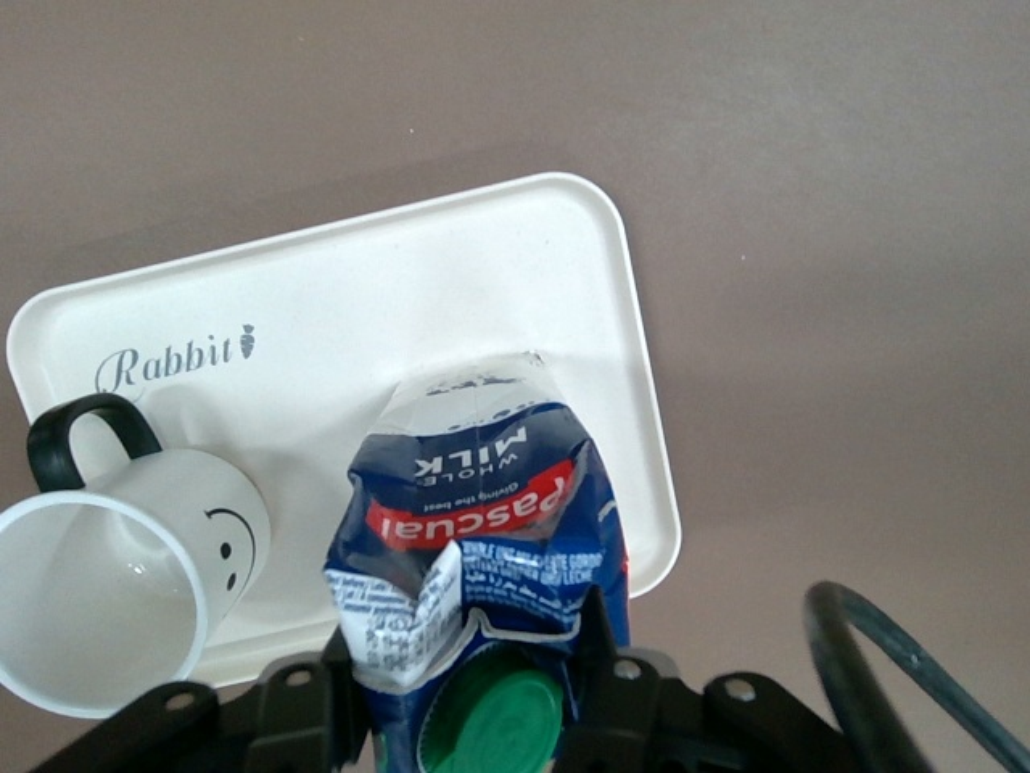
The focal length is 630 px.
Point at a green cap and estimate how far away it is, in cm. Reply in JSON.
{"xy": [494, 717], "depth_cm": 12.7}
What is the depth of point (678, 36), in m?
0.291
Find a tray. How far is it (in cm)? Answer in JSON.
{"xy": [263, 353], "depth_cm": 30.7}
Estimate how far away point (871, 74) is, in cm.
29.6
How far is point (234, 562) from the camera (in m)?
0.265
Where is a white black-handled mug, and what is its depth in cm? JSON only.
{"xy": [123, 564], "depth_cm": 30.3}
